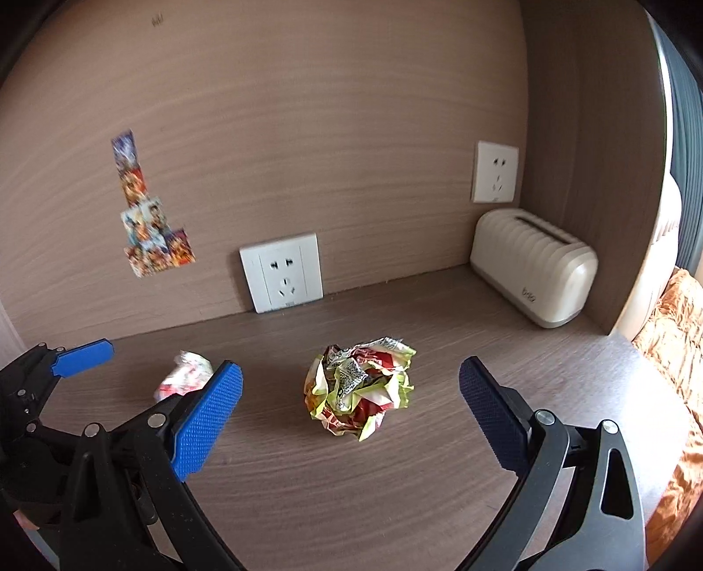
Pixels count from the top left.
Need depth of the spot at pixel <364, 503> from the camera. (in millimeters) Answer in a sentence. -> In this image, the depth of the spot at pixel <364, 503> is roughly 139 mm.
Is the spot at pixel <436, 158> more than 200 mm from where the picture was taken? True or false? -> True
The spot at pixel <289, 111> or the spot at pixel <274, 497>, farther from camera? Answer in a sentence. -> As for the spot at pixel <289, 111> and the spot at pixel <274, 497>, the farther away is the spot at pixel <289, 111>.
The spot at pixel <289, 111> from the spot at pixel <470, 446>, distance? (in millimeters) Answer in a sentence. -> As the crow flies, the spot at pixel <289, 111> to the spot at pixel <470, 446> is 329 mm.
Depth reading at the spot at pixel <470, 446>? (in millimeters) Answer in a sentence. -> The photo places the spot at pixel <470, 446> at a depth of 167 mm.
